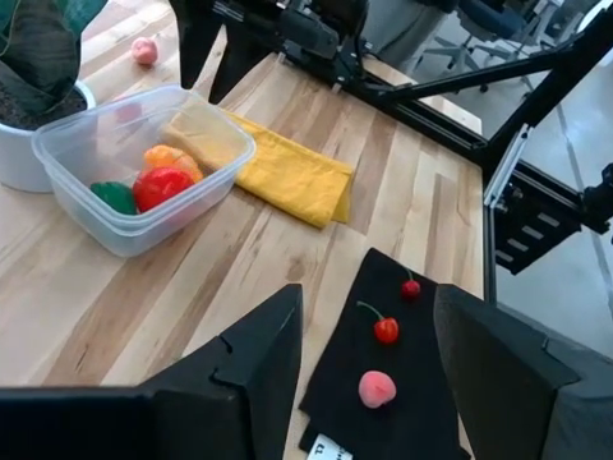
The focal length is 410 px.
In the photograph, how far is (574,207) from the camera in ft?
2.504

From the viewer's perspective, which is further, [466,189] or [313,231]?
[466,189]

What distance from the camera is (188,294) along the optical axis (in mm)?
407

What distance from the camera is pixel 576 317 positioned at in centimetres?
198.1

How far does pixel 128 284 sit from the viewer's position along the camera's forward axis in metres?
0.392

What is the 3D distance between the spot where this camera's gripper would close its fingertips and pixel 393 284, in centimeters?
39.9

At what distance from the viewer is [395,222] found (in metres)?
0.578

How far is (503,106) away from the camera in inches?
118.92

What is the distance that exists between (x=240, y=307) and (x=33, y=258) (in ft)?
0.605

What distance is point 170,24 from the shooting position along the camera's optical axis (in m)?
0.655

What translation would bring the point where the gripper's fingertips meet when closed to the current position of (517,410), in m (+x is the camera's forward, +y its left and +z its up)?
(-0.043, -0.016, -0.010)

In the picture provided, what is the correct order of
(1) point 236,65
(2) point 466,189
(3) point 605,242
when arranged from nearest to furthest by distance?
(1) point 236,65, (2) point 466,189, (3) point 605,242

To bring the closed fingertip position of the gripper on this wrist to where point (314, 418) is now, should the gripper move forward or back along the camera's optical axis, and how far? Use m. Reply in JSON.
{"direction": "forward", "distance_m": 0.263}

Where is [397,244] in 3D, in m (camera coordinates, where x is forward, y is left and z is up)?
(0.552, -0.124, -0.020)

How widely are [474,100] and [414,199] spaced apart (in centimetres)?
265.8

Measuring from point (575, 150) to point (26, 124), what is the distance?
3735 millimetres

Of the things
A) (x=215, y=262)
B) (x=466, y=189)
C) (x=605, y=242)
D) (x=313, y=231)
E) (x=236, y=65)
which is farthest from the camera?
(x=605, y=242)

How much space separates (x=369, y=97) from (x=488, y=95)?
2.754m

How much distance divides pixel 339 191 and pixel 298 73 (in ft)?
0.923

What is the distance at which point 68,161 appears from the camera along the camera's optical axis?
1.304 ft

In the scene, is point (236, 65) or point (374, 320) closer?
point (236, 65)

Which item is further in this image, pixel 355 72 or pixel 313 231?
pixel 355 72

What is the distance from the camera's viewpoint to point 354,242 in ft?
1.726

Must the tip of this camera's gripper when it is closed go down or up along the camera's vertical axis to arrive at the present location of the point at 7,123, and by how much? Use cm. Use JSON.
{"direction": "up", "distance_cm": 11.0}

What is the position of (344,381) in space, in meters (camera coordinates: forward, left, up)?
(0.401, -0.037, -0.148)

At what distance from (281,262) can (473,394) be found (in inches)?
15.37

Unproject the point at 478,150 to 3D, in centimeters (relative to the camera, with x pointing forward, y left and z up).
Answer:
(74.6, -31.9, 14.8)
